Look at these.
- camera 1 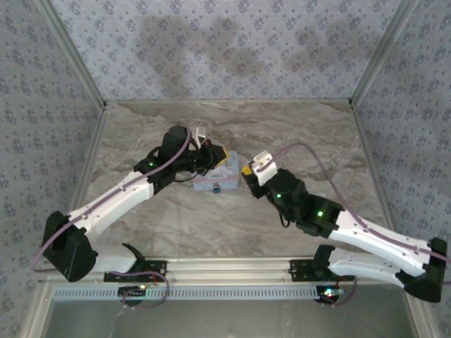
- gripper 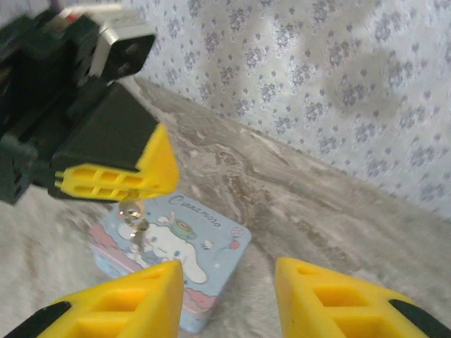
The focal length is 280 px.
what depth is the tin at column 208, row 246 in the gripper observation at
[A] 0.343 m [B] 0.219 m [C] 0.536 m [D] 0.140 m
[A]
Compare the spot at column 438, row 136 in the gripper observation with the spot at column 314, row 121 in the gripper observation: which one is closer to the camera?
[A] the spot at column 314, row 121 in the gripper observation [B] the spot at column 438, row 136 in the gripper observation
[B]
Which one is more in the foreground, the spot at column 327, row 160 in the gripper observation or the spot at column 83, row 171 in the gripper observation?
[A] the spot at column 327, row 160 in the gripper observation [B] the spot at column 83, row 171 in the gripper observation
[B]
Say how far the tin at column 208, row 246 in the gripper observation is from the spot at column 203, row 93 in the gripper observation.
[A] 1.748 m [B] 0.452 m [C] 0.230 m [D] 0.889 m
[B]
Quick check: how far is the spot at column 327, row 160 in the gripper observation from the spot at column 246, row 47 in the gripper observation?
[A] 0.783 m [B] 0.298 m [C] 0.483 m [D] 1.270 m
[B]
